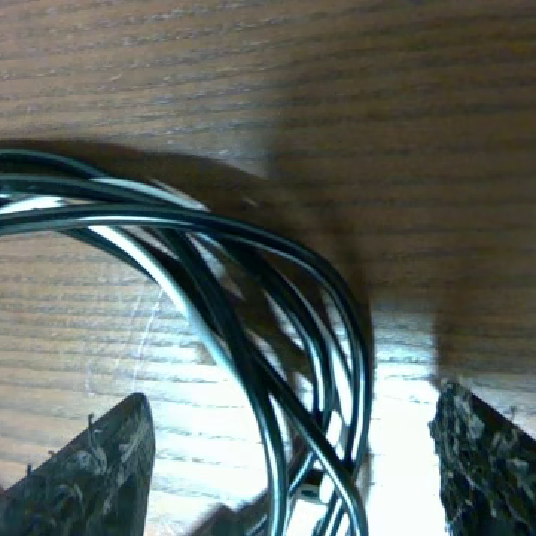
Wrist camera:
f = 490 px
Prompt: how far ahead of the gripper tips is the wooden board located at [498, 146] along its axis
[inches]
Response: 0.7 inches

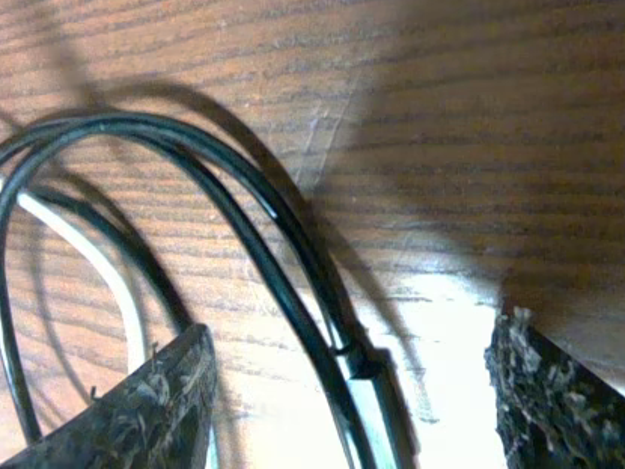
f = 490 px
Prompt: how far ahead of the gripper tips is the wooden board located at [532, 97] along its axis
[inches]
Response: 0.3 inches

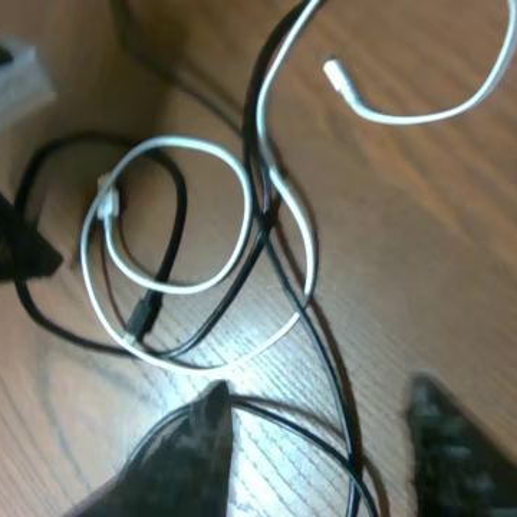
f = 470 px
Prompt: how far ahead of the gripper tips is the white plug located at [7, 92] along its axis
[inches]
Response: 6.2 inches

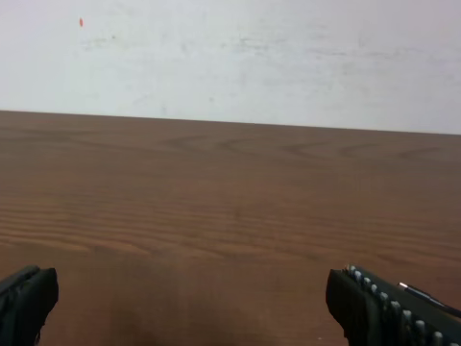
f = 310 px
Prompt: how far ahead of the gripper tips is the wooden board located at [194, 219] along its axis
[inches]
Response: 9.1 inches

